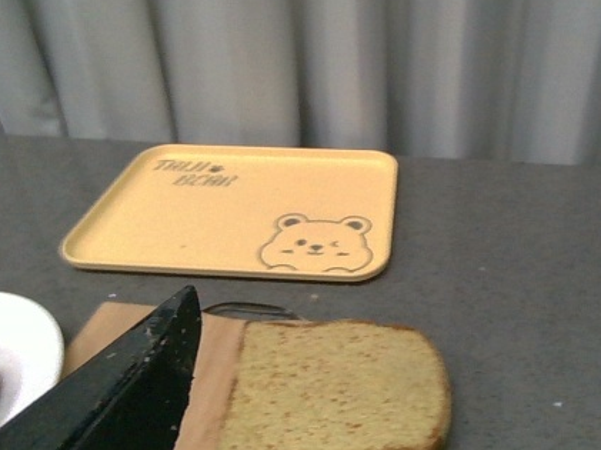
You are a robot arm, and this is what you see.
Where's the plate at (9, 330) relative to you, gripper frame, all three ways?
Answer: left 11.3 inches, down 9.7 inches and forward 9.1 inches
